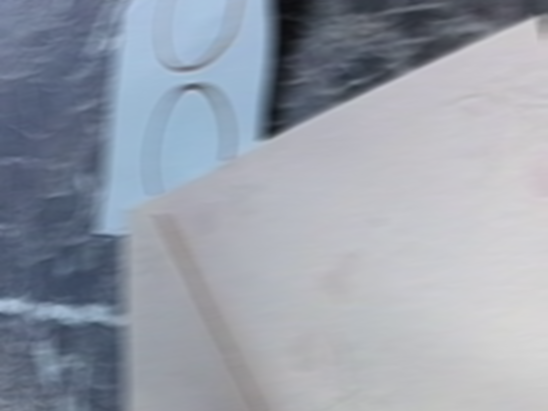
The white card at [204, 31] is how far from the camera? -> 14.9 centimeters
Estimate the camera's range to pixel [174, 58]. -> 15.8 centimeters
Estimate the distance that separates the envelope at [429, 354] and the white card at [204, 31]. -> 9.3 centimeters
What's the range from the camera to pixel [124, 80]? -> 17.9 centimeters
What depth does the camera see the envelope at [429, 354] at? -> 9.4 centimeters
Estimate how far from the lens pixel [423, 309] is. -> 9.7 centimeters
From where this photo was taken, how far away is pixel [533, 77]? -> 9.3 centimeters
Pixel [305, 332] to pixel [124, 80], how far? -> 9.9 centimeters
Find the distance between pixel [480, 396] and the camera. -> 8.6 centimeters
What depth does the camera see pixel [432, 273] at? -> 9.7 centimeters
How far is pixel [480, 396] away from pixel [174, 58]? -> 11.0 centimeters
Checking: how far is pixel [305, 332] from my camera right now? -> 11.3 centimeters
